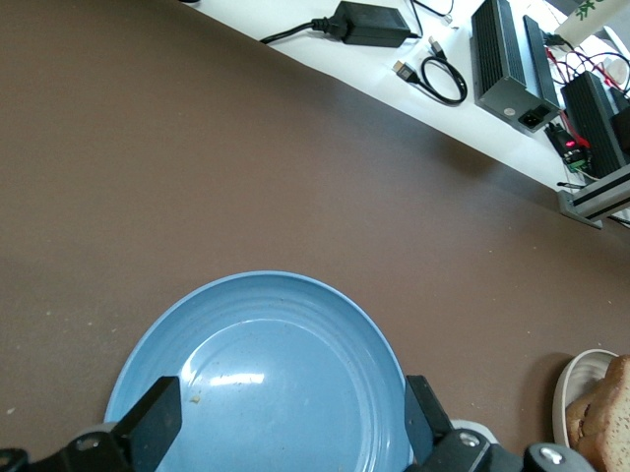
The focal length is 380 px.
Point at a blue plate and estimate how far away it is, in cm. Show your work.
Pixel: (291, 379)
Opposite edges: (122, 371), (401, 371)
Size in pixels = 401 - 122 = 279 px
True size ≈ 19.0 cm
Depth = focal length * true size / size in pixels = 380 * 19.0 / 279 = 25.9 cm
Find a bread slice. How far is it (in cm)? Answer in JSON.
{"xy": [602, 442], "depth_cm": 32.6}
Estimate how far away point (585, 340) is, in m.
0.45
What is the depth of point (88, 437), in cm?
10.3
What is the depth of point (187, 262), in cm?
28.1
